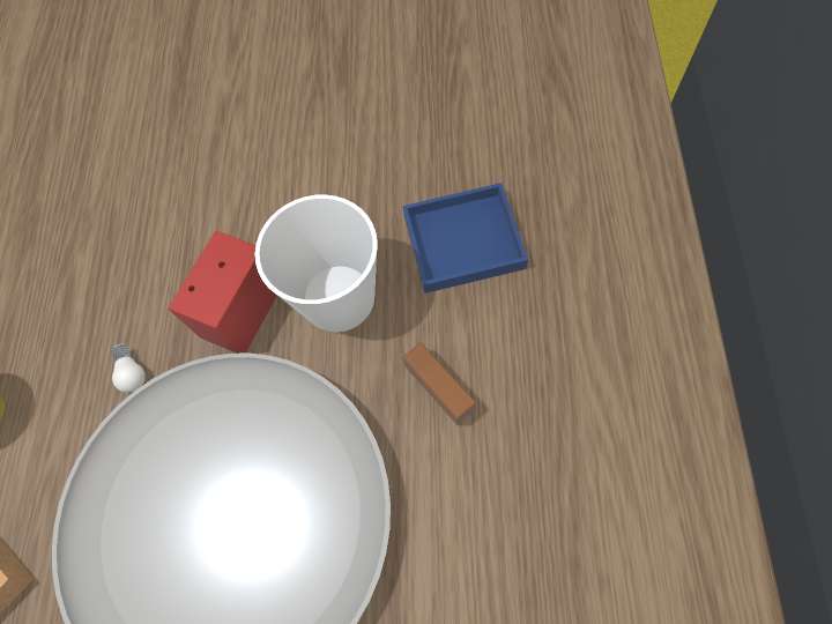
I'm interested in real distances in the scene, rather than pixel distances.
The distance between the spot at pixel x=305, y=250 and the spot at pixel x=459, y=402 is 157 mm.
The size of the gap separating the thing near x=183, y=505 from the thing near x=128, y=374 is 10 mm.
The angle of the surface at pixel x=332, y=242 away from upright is 9 deg.
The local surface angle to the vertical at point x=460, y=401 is 90 deg.
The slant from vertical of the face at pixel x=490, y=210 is 90 deg.
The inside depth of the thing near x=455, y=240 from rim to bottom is 12 mm.
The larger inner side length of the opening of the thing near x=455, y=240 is 74 mm.
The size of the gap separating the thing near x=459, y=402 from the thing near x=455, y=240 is 47 mm.
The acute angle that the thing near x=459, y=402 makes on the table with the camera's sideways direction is 50 deg.
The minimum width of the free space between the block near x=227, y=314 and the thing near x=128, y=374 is 45 mm.
